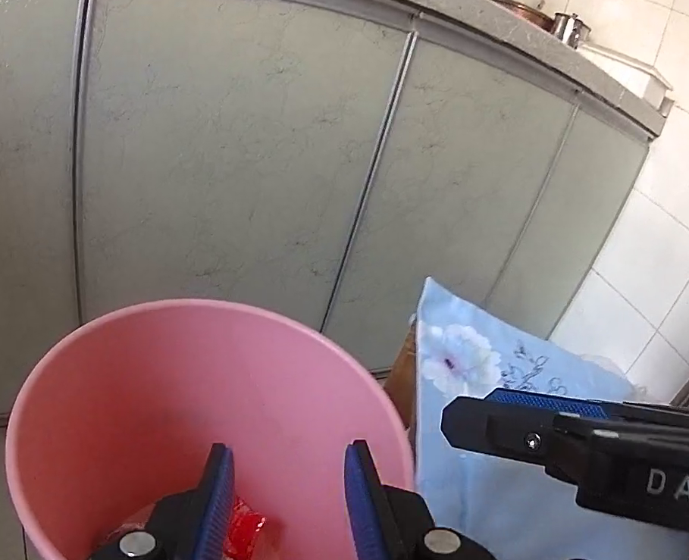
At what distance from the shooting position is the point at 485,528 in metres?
0.231

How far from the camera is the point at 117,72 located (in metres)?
0.423

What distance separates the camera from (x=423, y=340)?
1.144 ft

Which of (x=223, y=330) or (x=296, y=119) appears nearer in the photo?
(x=223, y=330)

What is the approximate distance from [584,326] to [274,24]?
1077 mm

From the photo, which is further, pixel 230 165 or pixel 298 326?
pixel 230 165

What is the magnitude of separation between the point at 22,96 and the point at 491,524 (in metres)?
0.560

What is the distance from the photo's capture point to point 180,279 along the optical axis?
2.013 ft

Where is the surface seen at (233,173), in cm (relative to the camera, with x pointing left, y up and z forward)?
(13.6, 13.6, 56.4)

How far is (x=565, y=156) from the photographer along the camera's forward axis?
824mm

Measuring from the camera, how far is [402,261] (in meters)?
0.793

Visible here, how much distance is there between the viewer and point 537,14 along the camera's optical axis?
3.401 ft

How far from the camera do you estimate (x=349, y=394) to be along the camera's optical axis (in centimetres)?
29.9

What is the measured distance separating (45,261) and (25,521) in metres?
0.446

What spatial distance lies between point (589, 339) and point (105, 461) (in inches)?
47.23

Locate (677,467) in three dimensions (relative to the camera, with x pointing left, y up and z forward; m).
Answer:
(-0.076, -0.038, 0.079)

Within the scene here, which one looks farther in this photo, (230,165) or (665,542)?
(230,165)
